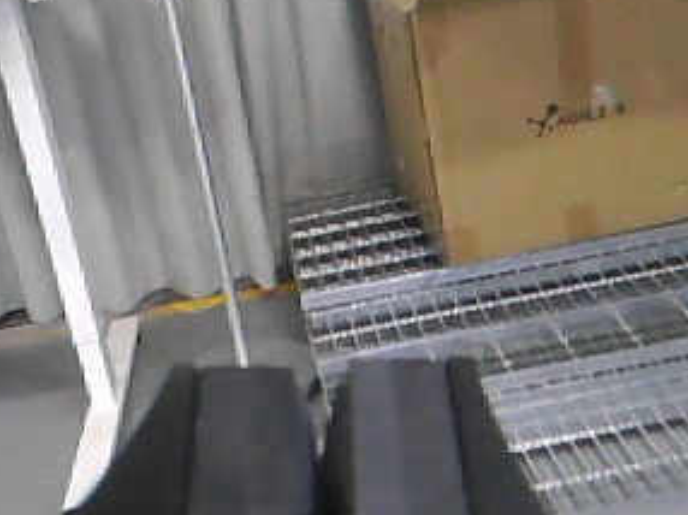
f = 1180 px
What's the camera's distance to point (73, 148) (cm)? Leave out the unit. 237.5
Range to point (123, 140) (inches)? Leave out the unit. 95.8
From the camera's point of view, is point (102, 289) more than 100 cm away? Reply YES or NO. YES
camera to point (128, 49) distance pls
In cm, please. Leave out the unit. 236.4
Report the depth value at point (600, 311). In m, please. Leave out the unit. 1.921
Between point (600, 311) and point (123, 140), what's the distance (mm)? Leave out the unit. 1054
